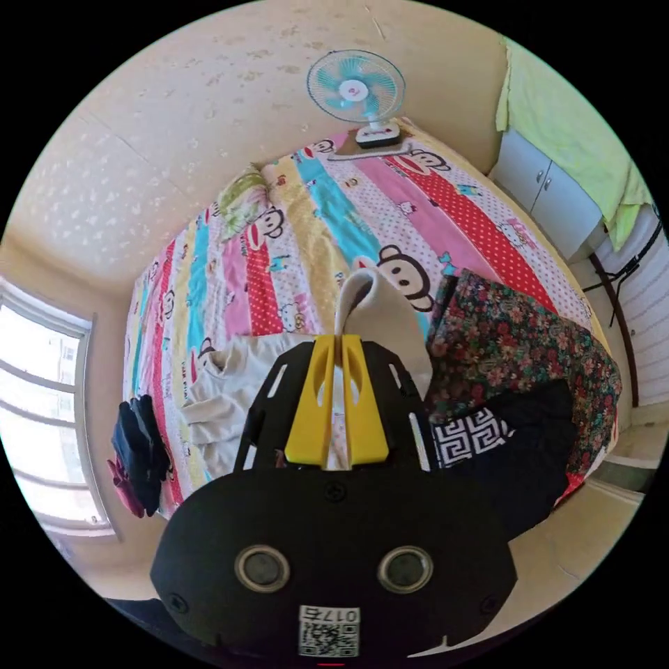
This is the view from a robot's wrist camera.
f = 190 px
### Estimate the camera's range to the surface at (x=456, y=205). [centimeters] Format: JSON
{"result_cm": 37.9}

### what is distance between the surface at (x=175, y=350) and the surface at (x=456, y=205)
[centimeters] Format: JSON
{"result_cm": 103.1}

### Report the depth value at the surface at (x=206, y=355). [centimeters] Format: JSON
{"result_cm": 53.6}

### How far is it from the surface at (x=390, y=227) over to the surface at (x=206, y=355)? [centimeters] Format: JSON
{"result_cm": 64.3}

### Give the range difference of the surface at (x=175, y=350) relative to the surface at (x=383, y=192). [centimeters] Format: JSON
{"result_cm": 13.9}

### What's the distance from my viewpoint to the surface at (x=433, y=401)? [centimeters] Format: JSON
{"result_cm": 31.4}

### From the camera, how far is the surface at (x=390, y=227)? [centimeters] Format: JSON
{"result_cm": 43.1}

